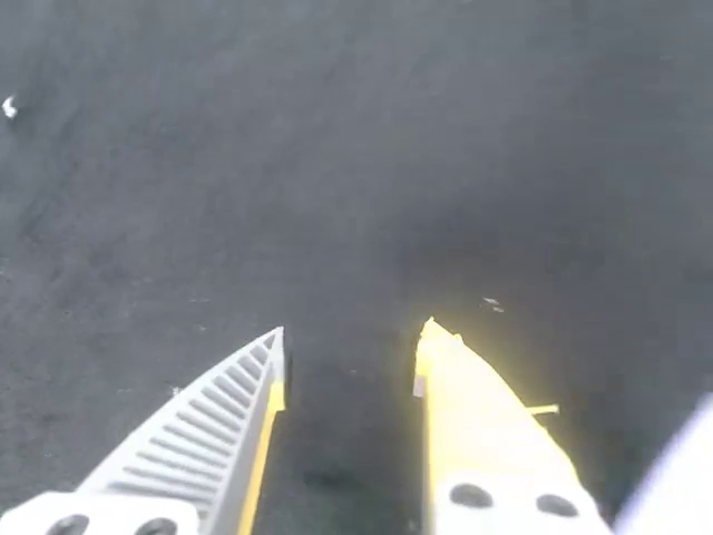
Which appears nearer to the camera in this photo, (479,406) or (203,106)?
(479,406)

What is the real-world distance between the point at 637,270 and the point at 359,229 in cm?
11.0

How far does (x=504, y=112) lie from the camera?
179 millimetres

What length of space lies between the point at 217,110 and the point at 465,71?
0.085 m

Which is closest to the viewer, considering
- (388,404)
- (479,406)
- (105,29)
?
(479,406)

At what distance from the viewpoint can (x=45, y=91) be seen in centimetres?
16.3

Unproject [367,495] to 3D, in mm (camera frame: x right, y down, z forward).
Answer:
(9, 100, 217)

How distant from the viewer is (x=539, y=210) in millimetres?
188

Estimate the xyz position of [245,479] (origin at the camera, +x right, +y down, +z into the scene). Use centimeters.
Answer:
(-1.8, 4.0, 9.4)

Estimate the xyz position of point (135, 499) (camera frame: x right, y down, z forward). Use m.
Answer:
(-0.031, 0.035, 0.074)

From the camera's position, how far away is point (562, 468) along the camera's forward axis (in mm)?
85

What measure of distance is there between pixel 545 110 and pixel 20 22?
0.174 meters

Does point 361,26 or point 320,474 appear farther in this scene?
point 320,474

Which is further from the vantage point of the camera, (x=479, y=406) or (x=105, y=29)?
(x=105, y=29)

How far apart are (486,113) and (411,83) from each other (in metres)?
0.029

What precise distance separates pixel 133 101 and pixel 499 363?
6.49 inches

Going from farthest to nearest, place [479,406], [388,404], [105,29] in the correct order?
[388,404]
[105,29]
[479,406]

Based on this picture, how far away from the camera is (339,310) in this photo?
0.193 meters

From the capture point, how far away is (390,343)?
0.198m

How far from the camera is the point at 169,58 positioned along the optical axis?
16.2 cm

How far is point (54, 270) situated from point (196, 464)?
12.4 centimetres

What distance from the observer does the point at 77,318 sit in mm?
184

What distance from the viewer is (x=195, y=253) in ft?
0.594
